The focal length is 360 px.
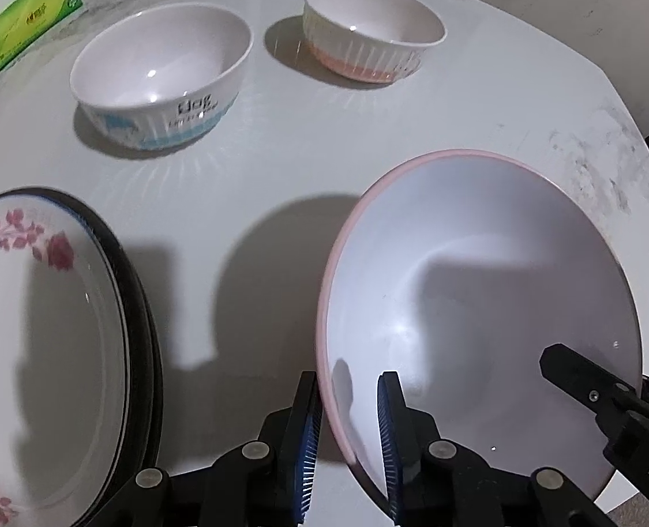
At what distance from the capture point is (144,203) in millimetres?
193

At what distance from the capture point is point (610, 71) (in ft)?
2.969

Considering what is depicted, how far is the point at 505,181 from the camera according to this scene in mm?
142

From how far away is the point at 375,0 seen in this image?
0.255 meters

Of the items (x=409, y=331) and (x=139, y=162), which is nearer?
(x=409, y=331)

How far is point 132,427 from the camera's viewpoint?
0.116 m

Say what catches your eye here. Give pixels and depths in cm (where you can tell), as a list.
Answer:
- pink-rimmed bowl (476, 315): 17.9 cm
- flowered plate (13, 367)

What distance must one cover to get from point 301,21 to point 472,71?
0.608ft

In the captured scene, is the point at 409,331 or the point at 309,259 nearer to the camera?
the point at 409,331

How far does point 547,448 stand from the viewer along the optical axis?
125 millimetres

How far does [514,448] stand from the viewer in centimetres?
13.7

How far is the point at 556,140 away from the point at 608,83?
0.414 meters

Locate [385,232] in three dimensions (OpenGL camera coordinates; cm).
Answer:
(2.4, 1.2, -13.8)

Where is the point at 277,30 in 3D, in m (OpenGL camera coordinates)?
(-0.048, 0.219, -0.280)

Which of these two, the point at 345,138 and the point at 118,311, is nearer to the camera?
the point at 118,311

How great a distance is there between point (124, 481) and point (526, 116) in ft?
1.424

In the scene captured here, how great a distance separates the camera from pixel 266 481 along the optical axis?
0.068 m

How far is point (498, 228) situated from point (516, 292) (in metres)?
0.038
